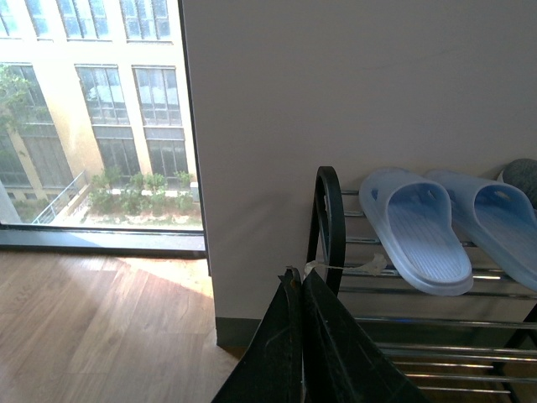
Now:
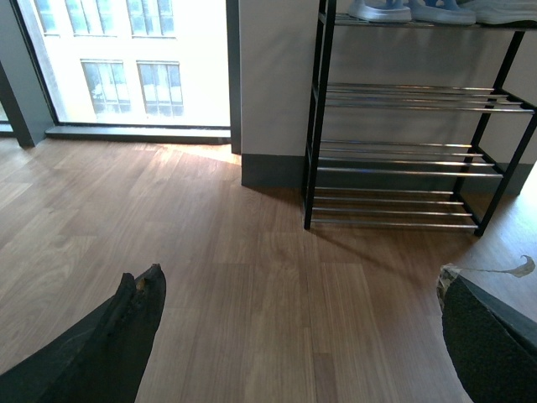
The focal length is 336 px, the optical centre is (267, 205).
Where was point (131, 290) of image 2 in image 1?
on the gripper
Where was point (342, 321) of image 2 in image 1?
hidden
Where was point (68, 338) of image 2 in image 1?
on the gripper
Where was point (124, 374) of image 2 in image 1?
on the gripper
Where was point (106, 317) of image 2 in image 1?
on the gripper
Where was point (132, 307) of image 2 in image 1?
on the gripper
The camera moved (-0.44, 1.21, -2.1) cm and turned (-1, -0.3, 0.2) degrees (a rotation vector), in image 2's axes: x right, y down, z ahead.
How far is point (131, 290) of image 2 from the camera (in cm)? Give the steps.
Match in image 1: it moves with the camera, so can't triangulate
Depth ~ 8.3 cm
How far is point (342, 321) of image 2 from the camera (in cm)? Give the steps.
Match in image 1: hidden, so can't triangulate
Depth ~ 68.6 cm
